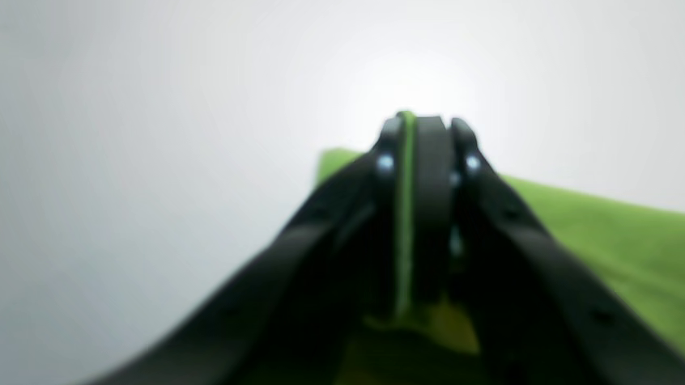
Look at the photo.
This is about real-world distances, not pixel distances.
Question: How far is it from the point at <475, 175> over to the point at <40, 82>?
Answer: 19.1 centimetres.

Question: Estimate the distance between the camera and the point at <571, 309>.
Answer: 6.0 centimetres.

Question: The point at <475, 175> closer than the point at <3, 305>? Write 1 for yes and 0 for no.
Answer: 1

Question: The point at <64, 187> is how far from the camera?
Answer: 18.2 centimetres.

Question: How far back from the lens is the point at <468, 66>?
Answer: 17.6 centimetres.

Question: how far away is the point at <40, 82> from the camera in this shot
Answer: 20.2 centimetres.

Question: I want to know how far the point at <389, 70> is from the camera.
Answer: 18.0 centimetres.

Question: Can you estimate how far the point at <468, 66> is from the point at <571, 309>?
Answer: 13.7 centimetres.

